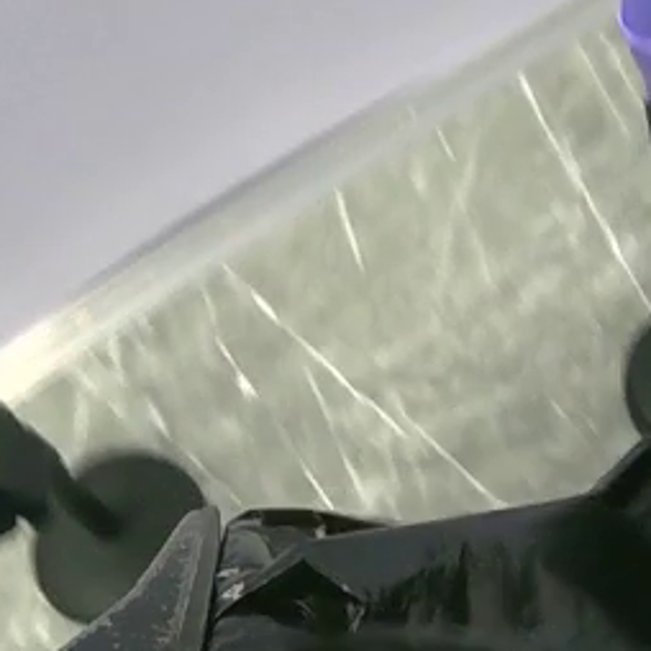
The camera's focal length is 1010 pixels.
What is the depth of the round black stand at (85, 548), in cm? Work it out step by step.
True span ≈ 10.5 cm
Opposite edges: (45, 596), (162, 459)
Span in the image = √((162 − 45)² + (596 − 459)²) = 180 px
Depth = focal length × true span / span in the image = 1010 × 10.5 / 180 = 58.9 cm
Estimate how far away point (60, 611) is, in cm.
58.5
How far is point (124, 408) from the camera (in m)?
0.645
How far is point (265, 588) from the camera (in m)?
0.110
